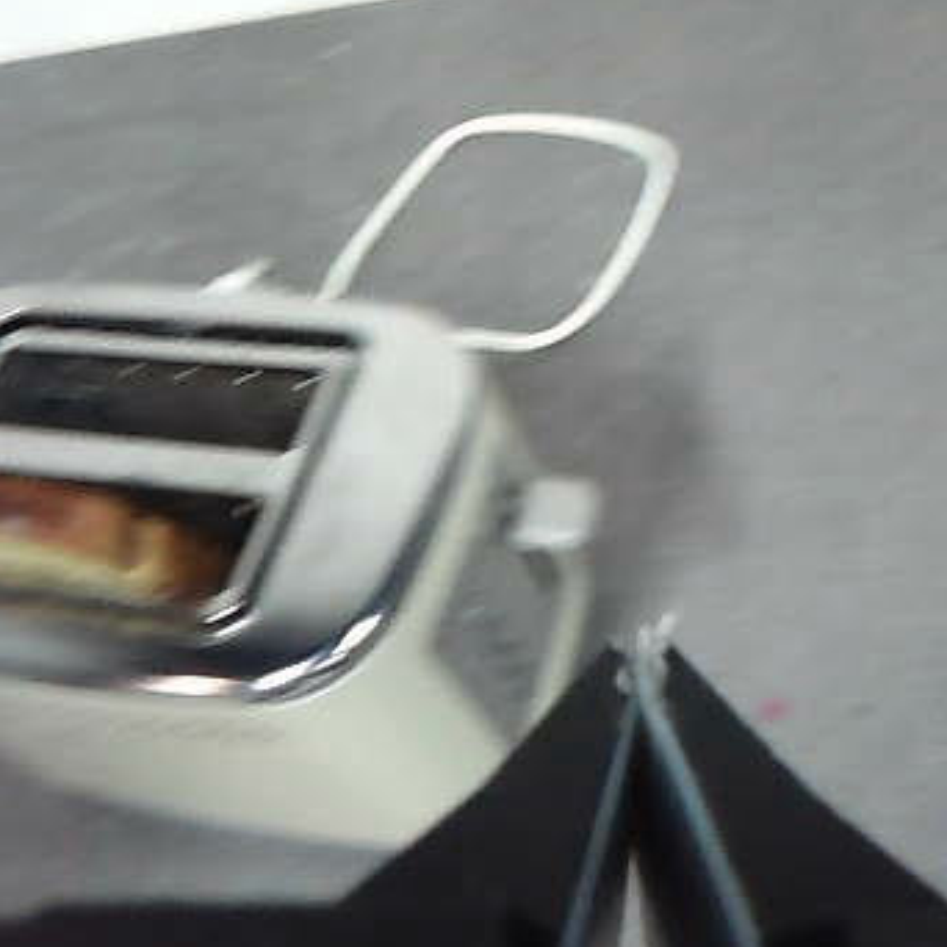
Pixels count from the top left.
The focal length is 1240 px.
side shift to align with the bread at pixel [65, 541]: 17.9 cm to the left
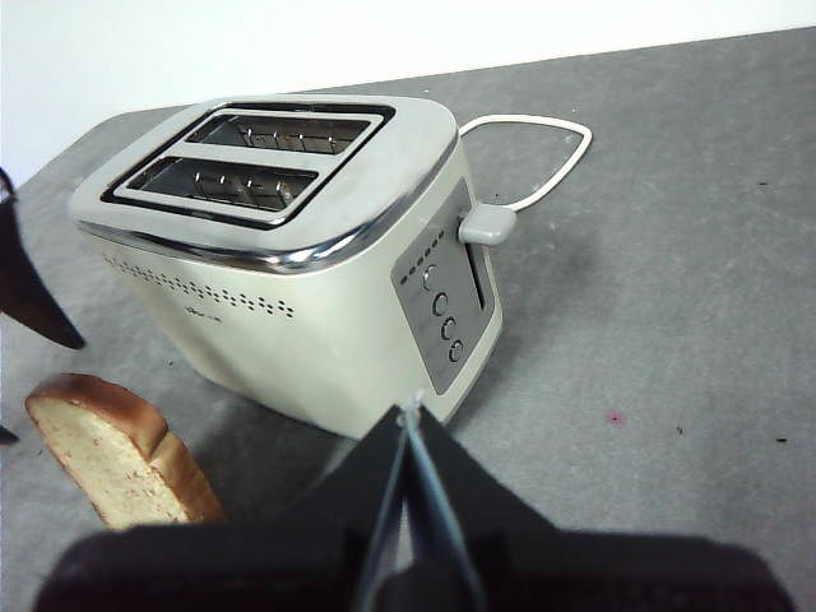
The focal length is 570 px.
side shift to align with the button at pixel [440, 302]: 1.3 cm to the right
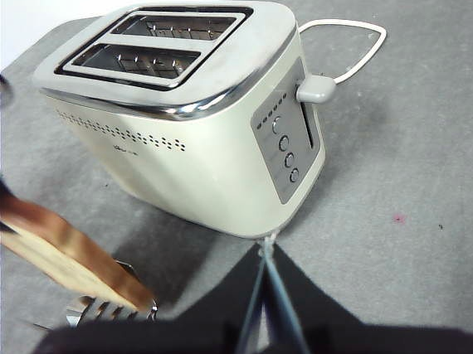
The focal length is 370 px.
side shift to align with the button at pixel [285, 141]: 1.1 cm to the right
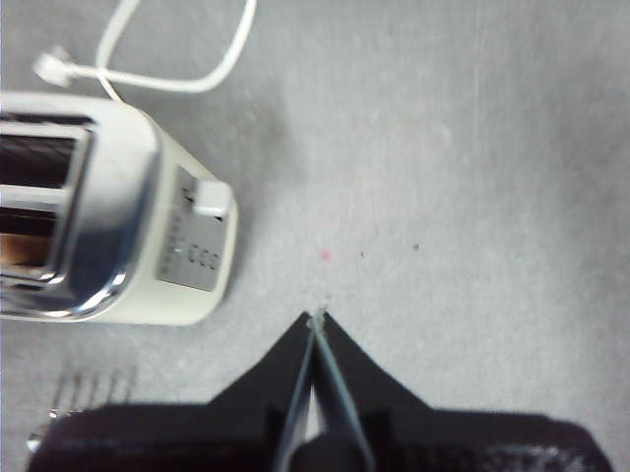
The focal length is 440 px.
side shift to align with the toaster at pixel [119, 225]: 12.7 cm to the left
